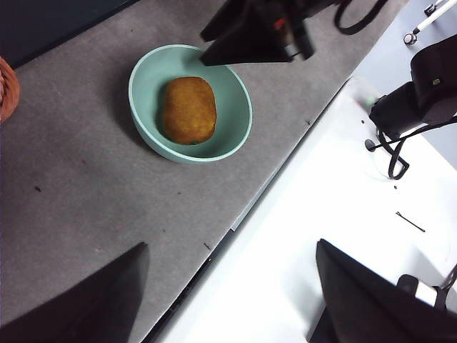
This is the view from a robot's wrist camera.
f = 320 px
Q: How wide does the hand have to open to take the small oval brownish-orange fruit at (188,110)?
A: About 5.3 centimeters
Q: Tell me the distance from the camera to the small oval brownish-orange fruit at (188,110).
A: About 31.0 centimeters
